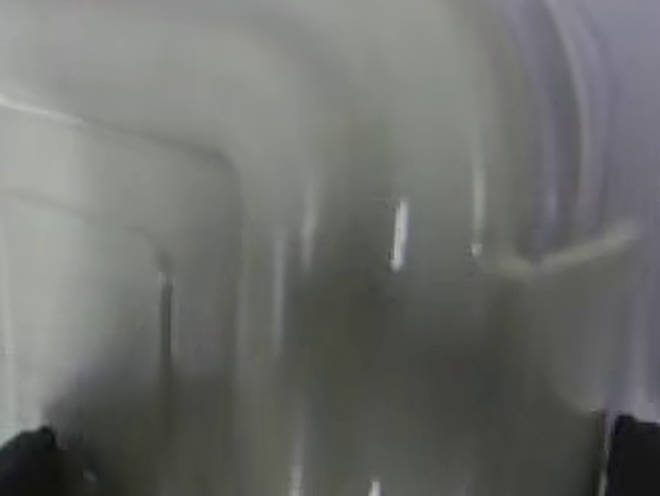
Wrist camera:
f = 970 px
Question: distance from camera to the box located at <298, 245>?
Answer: 0.092 meters or so.

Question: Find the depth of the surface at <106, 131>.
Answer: The surface at <106, 131> sits about 0.105 meters away.

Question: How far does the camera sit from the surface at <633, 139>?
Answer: Somewhere near 0.130 meters.

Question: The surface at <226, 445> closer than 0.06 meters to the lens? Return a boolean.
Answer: False

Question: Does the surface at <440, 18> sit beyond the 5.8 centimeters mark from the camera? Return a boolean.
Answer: True

